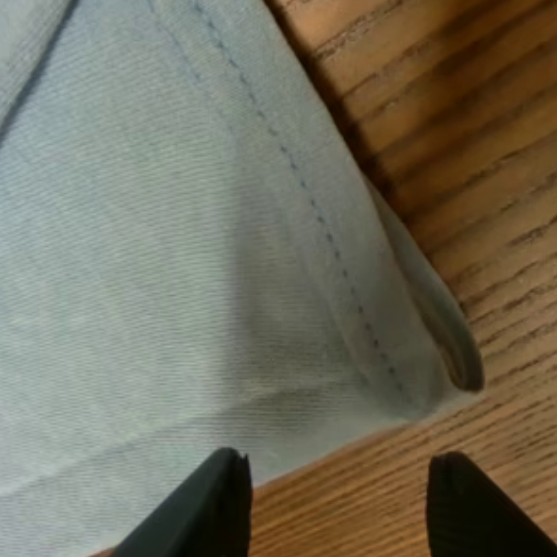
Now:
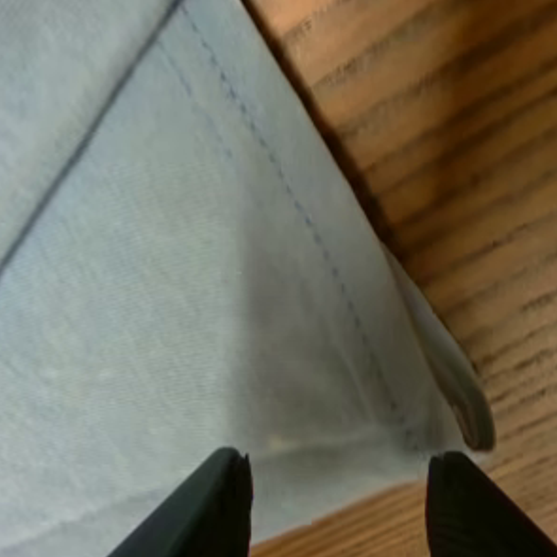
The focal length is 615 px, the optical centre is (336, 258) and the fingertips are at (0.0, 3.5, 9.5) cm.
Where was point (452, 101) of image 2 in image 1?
[437, 14]
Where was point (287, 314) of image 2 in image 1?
[264, 248]
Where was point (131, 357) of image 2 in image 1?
[102, 301]
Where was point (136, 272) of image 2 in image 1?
[103, 209]
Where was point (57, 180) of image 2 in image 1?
[13, 107]
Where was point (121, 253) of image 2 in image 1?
[86, 188]
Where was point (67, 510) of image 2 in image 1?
[44, 465]
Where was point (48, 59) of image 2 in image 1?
out of view
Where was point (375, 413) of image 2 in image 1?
[358, 352]
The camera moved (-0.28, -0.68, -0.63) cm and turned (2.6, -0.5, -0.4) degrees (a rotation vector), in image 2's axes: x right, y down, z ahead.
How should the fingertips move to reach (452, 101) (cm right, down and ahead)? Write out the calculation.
In image 1: (437, 14)
Lens distortion: small
Corrected for the turn = (437, 14) rotated by (-2.6, 0.5, 0.4) degrees = (442, 46)
Shift in y = 46 - 101 = -55 px
Pixels from centre = 46 - 258 = -212 px
Depth = (focal length * move down - pixels from centre * move ahead) / shift = (615 * (-0.68) - (-212) * (-0.63)) / (-55) = (-418.2 - 133.56) / (-55) = -551.76 / (-55) = 10.0 cm
Right of the camera = (x - centre x) * depth / focal length = (452 - 336) * 10.0 / 615 = 1.9 cm
Down from the camera = (y - centre y) * depth / focal length = (101 - 258) * 10.0 / 615 = -2.6 cm
From the fingertips = (right, down, depth) - fingertips = (1.9, -2.6, 10.0) - (0.0, 3.5, 9.5) = (1.9, -6.1, 0.5) cm
Between the fingers? no
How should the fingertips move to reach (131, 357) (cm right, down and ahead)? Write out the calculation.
In image 1: (102, 301)
Lens distortion: small
Corrected for the turn = (102, 301) rotated by (-2.6, 0.5, 0.4) degrees = (107, 327)
Shift in y = 327 - 357 = -30 px
Pixels from centre = 327 - 258 = 69 px
Depth = (focal length * move down - pixels from centre * move ahead) / shift = (615 * (-0.68) - 69 * (-0.63)) / (-30) = (-418.2 - (-43.47)) / (-30) = -374.73 / (-30) = 12.5 cm
Right of the camera = (x - centre x) * depth / focal length = (131 - 336) * 12.5 / 615 = -4.2 cm
Down from the camera = (y - centre y) * depth / focal length = (357 - 258) * 12.5 / 615 = 2.0 cm
From the fingertips = (right, down, depth) - fingertips = (-4.2, 2.0, 12.5) - (0.0, 3.5, 9.5) = (-4.2, -1.5, 3.0) cm
Between the fingers? no
